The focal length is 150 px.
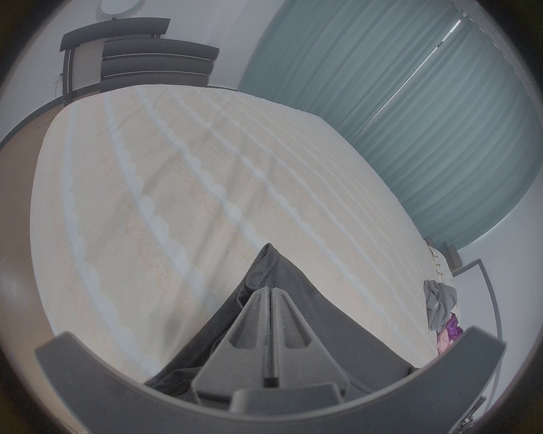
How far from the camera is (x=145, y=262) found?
9.6 centimetres

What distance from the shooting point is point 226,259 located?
13.4 cm

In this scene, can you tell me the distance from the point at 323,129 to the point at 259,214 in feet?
2.584

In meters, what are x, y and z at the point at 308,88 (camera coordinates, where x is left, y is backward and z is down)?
(-0.379, -1.183, -1.323)

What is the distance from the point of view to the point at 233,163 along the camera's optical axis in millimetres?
207

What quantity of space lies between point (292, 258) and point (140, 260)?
15.6 cm

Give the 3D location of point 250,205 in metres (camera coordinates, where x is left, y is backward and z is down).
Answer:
(0.026, -0.182, -0.015)

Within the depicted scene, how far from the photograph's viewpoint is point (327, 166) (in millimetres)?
388

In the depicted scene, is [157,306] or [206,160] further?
[206,160]

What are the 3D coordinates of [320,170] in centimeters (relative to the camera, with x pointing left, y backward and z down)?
(-12.3, -34.6, -11.6)

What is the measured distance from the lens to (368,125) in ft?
3.468

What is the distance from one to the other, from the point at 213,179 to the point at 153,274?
0.412 ft

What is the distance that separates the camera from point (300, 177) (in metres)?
0.280

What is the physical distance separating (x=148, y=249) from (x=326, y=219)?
9.83 inches

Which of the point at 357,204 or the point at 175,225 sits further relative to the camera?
the point at 357,204

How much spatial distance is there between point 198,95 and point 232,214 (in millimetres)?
369

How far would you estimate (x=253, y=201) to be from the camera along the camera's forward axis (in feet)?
0.619

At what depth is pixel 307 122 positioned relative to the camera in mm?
597

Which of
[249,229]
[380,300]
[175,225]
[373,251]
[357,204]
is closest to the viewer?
[175,225]

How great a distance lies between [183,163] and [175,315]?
0.167 metres

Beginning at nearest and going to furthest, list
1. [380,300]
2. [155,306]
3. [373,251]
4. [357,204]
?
1. [155,306]
2. [380,300]
3. [373,251]
4. [357,204]

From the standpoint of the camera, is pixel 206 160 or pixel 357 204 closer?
pixel 206 160

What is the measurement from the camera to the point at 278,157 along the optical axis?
0.279 m
